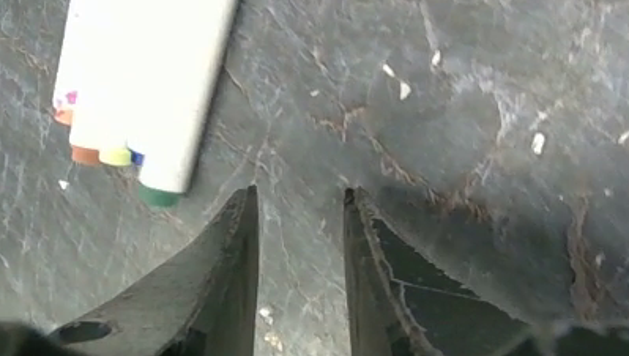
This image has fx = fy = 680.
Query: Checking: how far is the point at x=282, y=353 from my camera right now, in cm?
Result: 18.3
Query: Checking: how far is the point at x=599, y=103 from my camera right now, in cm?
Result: 12.0
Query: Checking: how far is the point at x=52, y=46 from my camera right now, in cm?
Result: 24.1
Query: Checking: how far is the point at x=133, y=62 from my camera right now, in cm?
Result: 19.4
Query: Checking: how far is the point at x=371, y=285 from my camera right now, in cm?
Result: 10.2
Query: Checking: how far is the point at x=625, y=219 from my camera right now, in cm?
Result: 12.0
